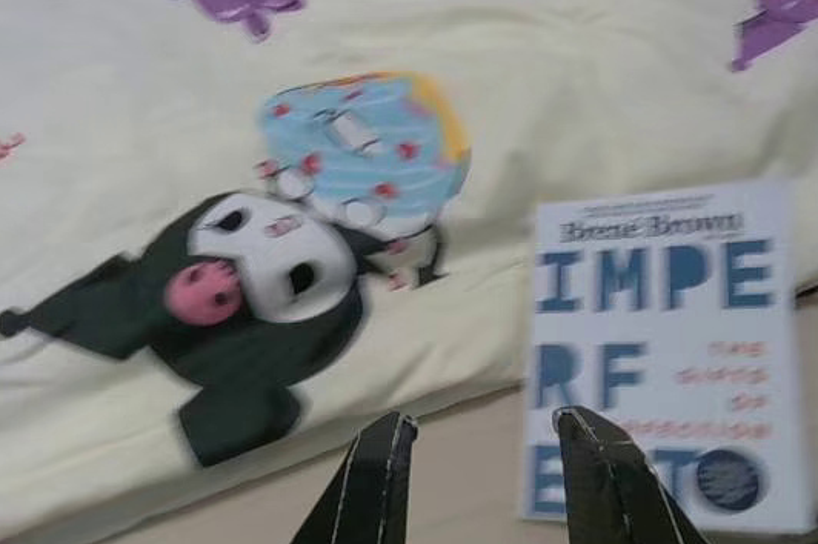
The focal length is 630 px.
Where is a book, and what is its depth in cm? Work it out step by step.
Pixel: (663, 348)
Opposite edges: (532, 357), (797, 357)
Span in pixels = 797 − 532 = 265 px
Real span ≈ 14.1 cm
Depth = focal length × real span ÷ span in pixels = 630 × 14.1 ÷ 265 = 33.5 cm
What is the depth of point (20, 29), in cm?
44.7
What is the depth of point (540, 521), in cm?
35.3
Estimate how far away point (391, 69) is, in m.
0.430
